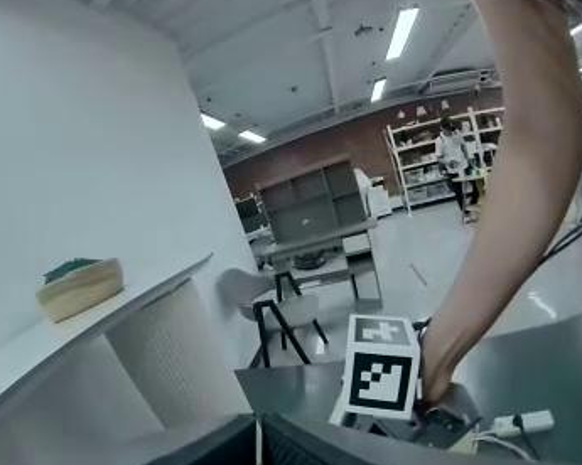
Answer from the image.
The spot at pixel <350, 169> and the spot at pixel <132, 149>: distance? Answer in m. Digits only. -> 1.68
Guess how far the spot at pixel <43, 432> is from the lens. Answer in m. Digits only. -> 0.38
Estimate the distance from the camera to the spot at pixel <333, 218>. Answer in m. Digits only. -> 2.33
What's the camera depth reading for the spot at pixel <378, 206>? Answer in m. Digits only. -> 5.06
